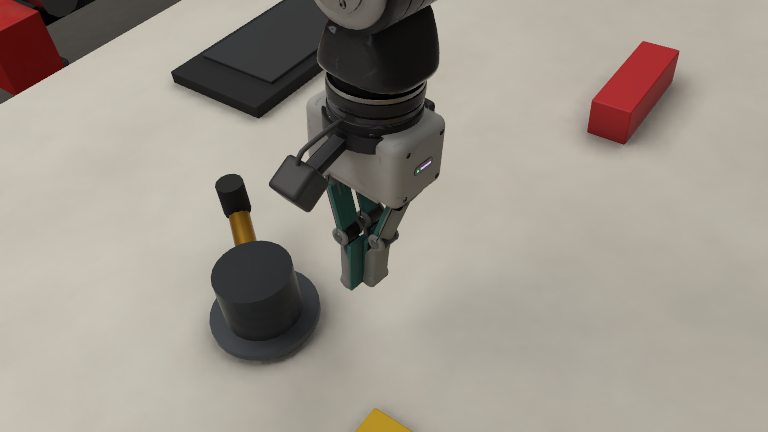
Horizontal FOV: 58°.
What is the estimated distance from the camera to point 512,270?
2.117ft

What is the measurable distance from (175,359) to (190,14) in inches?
25.15

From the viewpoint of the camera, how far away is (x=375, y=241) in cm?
50.8

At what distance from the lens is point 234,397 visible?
0.57 metres

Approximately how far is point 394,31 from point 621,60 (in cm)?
57.6

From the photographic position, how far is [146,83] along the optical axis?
3.052ft

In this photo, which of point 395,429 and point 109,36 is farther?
point 109,36

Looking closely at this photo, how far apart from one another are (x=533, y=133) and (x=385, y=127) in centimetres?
40.4

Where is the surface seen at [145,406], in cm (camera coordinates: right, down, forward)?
(-19.8, 15.9, 57.5)

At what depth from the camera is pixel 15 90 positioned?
1.20 m

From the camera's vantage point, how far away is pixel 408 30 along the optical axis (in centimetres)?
39.6

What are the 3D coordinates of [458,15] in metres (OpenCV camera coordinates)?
(0.107, -0.287, 0.989)

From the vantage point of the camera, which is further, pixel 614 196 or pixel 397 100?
pixel 614 196

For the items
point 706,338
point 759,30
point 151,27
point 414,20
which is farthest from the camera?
point 151,27

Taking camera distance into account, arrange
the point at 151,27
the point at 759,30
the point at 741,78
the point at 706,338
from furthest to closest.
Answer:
the point at 151,27 → the point at 759,30 → the point at 741,78 → the point at 706,338

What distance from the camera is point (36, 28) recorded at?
3.896ft

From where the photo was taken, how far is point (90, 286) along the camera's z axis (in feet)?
2.22

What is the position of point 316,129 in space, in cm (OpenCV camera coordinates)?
(-4.5, -5.7, 45.8)

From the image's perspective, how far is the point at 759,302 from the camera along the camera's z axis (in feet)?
1.96

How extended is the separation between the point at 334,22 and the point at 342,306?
30.9cm

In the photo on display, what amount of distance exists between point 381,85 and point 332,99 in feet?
0.14

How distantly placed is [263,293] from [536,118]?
406 millimetres

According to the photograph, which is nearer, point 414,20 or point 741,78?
point 414,20
